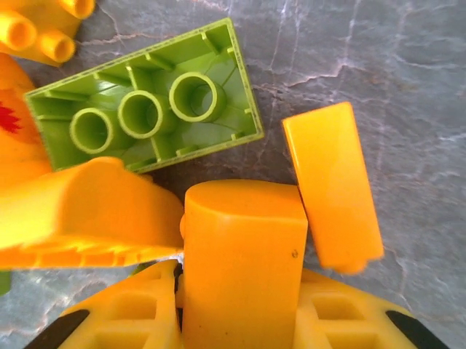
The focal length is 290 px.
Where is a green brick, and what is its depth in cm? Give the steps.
Pixel: (172, 102)
Opposite edges: (47, 150), (247, 76)
Size in the image = sqrt((247 - 47)**2 + (150 - 76)**2) = 213 px
Real size ~ 6.2 cm
Depth = focal length * real size / size in the image = 290 * 6.2 / 213 = 8.4 cm
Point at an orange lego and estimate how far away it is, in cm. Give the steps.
Pixel: (322, 138)
Opposite edges: (316, 111), (356, 271)
Size in the image = sqrt((356 - 316)**2 + (271 - 111)**2) = 165 px
Real size ~ 4.1 cm
Depth = focal length * real size / size in the image = 290 * 4.1 / 165 = 7.2 cm
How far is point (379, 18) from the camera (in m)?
0.087
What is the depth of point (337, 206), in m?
0.068
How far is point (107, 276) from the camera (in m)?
0.116
